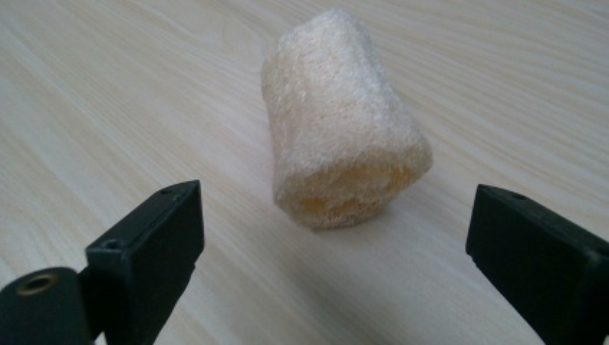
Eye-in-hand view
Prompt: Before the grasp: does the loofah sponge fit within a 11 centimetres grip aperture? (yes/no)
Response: Yes.

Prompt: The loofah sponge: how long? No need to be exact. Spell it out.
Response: Nine centimetres.

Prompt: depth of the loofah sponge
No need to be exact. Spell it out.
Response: Ten centimetres.

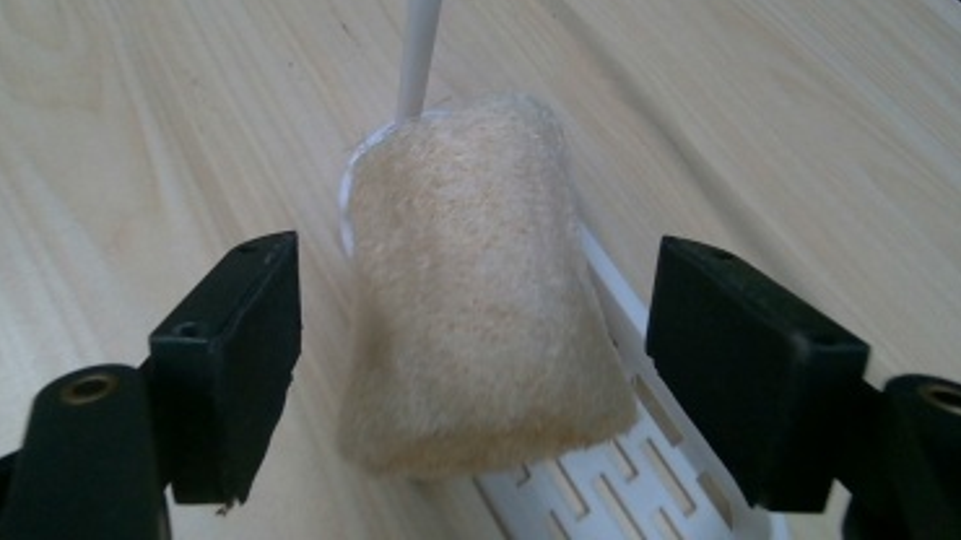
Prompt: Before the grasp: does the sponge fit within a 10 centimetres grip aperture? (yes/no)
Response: Yes.

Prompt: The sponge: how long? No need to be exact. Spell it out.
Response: Seven centimetres.

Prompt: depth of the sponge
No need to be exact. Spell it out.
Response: Eleven centimetres.

